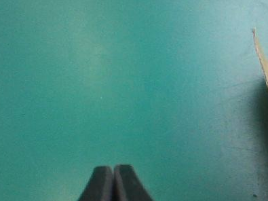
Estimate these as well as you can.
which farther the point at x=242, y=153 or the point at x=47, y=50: point at x=47, y=50
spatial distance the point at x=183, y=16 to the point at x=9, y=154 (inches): 10
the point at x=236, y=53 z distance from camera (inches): 14
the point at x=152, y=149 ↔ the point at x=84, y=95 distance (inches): 4
